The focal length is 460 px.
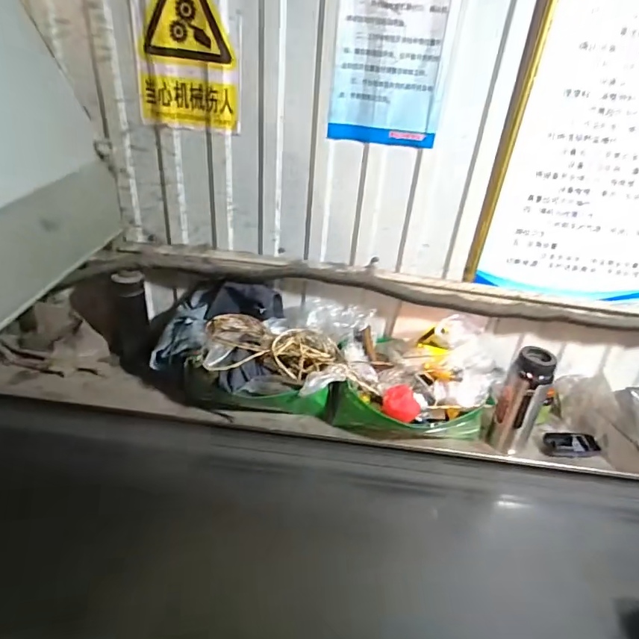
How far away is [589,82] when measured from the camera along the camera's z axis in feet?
2.46

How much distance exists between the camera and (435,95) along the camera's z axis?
0.80 meters

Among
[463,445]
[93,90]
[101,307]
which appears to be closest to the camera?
[93,90]

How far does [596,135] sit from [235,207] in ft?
2.22

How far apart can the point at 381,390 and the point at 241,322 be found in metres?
0.33

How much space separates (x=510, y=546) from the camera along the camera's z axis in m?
0.84

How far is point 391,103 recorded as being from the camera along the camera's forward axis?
0.81 metres

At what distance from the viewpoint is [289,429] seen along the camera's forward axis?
0.96 meters

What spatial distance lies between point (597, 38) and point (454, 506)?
840 millimetres

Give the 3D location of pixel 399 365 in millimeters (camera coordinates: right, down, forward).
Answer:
(166, 96, 951)

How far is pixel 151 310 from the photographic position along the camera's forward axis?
42.43 inches

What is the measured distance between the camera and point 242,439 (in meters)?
0.92

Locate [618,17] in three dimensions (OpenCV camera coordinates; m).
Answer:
(0.456, -0.461, 0.697)

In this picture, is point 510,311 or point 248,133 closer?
point 248,133

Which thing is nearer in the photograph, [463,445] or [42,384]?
[463,445]

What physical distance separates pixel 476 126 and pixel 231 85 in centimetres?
44.2

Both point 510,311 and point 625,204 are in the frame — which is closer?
point 625,204

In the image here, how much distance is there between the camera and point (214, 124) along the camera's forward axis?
84.7 cm

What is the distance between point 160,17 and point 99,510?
2.720ft

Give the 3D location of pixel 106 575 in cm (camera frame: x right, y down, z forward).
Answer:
(-31.9, 38.4, 68.4)

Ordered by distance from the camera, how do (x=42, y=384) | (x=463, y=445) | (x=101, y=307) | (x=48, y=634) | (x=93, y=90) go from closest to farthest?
(x=48, y=634) → (x=93, y=90) → (x=463, y=445) → (x=42, y=384) → (x=101, y=307)

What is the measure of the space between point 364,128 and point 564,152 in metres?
0.36

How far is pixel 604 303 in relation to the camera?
3.214ft
